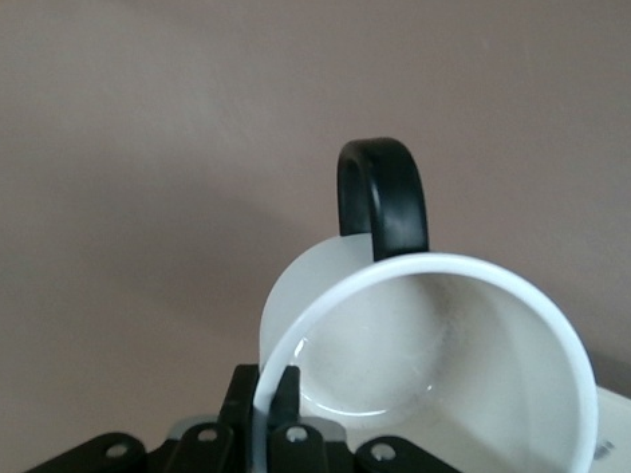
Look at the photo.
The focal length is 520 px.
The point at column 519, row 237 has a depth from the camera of 39.9 cm.
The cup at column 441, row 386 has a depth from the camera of 21.0 cm.
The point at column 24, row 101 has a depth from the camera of 47.5 cm.
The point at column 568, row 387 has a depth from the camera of 15.1 cm.
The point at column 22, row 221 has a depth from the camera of 47.7 cm.
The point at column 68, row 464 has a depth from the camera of 10.6 cm.
